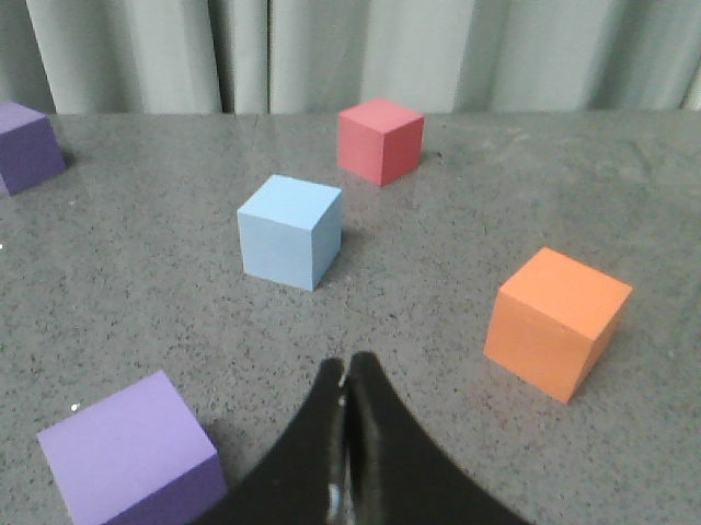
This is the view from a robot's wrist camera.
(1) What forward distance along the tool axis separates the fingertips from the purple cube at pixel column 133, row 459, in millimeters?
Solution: 94
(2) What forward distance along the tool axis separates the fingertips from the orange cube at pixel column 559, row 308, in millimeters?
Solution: 189
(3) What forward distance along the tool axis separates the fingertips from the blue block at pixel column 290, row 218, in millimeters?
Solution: 273
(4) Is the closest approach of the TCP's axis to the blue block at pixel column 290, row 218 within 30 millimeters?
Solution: no
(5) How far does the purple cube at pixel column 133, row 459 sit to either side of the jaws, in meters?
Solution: left 0.098
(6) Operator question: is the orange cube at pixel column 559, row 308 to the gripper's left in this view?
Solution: no
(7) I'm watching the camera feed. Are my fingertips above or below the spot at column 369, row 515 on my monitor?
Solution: above
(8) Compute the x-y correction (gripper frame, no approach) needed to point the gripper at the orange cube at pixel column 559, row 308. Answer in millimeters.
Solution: right 120, down 73
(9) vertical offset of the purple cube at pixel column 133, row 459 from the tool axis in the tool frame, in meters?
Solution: down 0.101
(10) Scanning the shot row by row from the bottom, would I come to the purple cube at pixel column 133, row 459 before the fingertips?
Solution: yes
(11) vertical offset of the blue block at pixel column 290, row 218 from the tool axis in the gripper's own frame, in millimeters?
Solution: down 44
